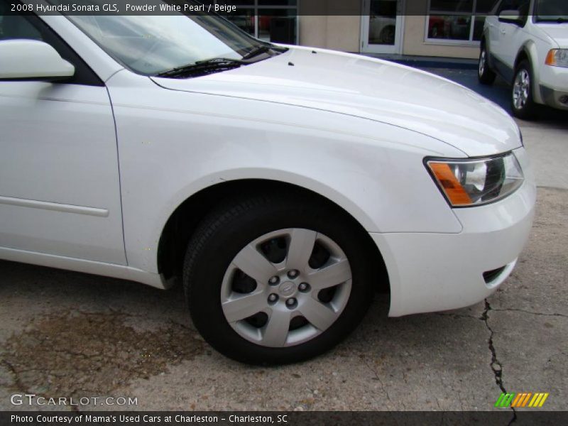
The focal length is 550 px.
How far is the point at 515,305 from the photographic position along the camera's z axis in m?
2.95

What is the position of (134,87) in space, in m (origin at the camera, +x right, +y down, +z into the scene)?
(-0.61, -0.51, 2.26)

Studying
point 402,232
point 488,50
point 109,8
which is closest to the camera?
point 402,232

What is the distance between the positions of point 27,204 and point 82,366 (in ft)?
2.47

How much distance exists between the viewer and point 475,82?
945 centimetres

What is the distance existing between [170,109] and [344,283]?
1.01 m

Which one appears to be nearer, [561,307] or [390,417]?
[390,417]

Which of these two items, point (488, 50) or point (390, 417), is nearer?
point (390, 417)

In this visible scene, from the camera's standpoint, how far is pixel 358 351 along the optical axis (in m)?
2.58

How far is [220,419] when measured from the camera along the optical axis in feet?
7.14

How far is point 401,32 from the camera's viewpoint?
1139cm

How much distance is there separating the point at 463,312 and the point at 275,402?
1185mm

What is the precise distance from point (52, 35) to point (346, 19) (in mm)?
9868

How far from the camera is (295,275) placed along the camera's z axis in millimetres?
2287

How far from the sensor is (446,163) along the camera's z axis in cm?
210

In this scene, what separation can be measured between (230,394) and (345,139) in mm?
1155

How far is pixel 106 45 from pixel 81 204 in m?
0.70

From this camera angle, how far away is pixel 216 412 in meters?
2.21

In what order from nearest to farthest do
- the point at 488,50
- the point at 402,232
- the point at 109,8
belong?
1. the point at 402,232
2. the point at 109,8
3. the point at 488,50

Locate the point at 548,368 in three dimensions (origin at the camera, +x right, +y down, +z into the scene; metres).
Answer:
(1.18, 0.69, 2.45)

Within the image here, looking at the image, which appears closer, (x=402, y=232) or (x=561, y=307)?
(x=402, y=232)

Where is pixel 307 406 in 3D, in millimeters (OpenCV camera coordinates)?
(94, 789, 2242)

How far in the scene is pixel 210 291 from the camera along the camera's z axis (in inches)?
88.8
